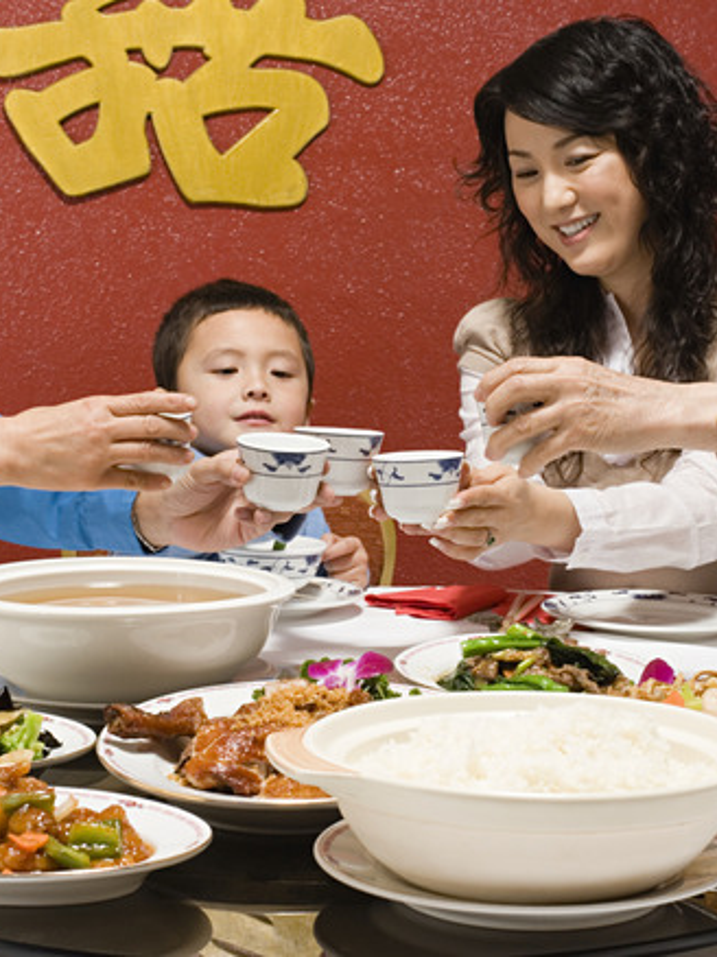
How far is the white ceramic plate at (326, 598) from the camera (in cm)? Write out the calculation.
Edges: (280, 610), (363, 591)
Actual span: about 13.6 cm
Span in pixels = sqrt((363 - 280)^2 + (610 - 591)^2) = 85 px
Focal length: about 1400 px
Distance from the camera = focal length * actual span / span in pixels = 1400 * 13.6 / 85 = 224.0 cm
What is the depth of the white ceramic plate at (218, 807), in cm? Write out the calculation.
Edges: (95, 742), (337, 817)
Actual span: about 19.3 cm
Span in pixels = sqrt((337 - 95)^2 + (817 - 742)^2) = 253 px
Distance from the camera = focal length * actual span / span in pixels = 1400 * 19.3 / 253 = 106.8 cm
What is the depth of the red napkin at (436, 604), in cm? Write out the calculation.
Edges: (366, 602), (509, 597)
Actual span: about 22.3 cm
Span in pixels = sqrt((509 - 366)^2 + (602 - 597)^2) = 143 px
Distance from the camera = focal length * actual span / span in pixels = 1400 * 22.3 / 143 = 218.3 cm
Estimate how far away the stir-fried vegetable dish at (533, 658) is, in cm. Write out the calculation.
Edges: (441, 678), (628, 681)
Actual span: about 19.3 cm
Span in pixels = sqrt((628 - 441)^2 + (681 - 678)^2) = 187 px
Distance from the camera = focal length * actual span / span in pixels = 1400 * 19.3 / 187 = 144.5 cm
